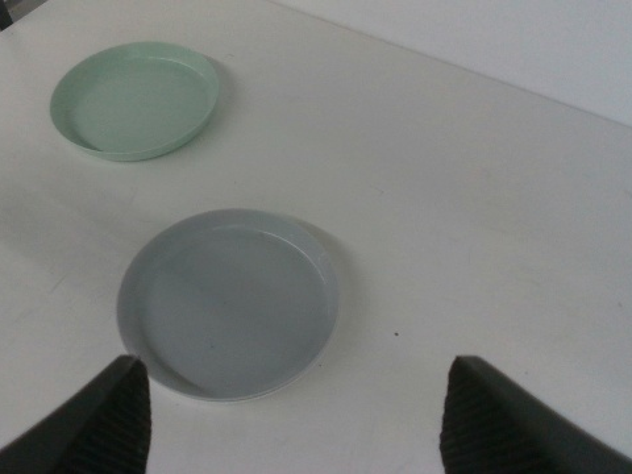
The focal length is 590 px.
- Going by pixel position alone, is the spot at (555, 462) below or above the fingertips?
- Below
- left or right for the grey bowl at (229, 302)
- Left
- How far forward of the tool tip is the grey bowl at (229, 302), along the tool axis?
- About 354 millimetres
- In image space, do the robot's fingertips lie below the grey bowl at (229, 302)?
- Yes
